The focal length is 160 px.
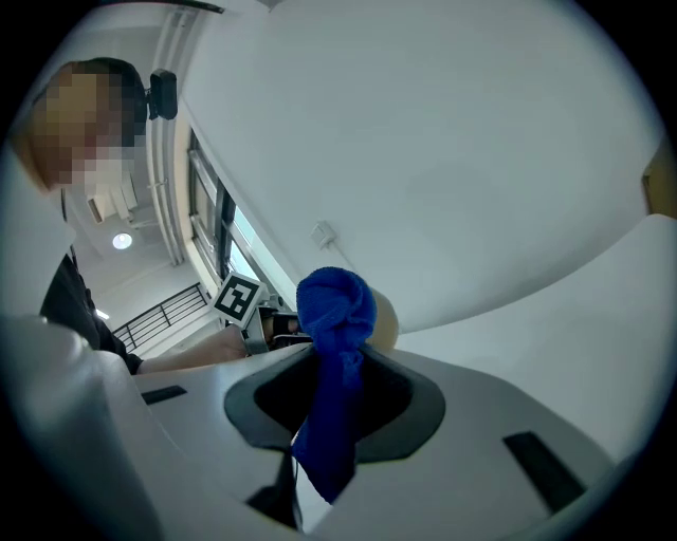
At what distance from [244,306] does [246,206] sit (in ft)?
2.955

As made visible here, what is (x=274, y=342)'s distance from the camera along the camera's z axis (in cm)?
19.6

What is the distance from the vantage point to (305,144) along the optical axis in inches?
20.29

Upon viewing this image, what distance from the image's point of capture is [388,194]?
0.450 metres

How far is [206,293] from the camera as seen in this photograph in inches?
138.64

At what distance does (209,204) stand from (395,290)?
10.163 feet

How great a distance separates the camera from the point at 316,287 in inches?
4.07

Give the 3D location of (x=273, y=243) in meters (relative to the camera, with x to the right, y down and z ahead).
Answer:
(-0.359, -0.133, 0.840)

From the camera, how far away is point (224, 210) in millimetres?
1634

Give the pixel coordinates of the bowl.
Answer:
(385, 324)

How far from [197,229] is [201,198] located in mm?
1125

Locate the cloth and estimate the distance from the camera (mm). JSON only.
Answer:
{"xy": [337, 318], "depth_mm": 94}

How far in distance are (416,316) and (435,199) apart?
0.421m

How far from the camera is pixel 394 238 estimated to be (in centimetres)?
49.9

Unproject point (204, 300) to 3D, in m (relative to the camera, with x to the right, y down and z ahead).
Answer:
(-3.994, 0.986, 3.907)

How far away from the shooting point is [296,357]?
8.3cm

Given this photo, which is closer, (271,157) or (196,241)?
(271,157)

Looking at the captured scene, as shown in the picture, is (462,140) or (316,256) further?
(316,256)

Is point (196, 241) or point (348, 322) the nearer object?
point (348, 322)
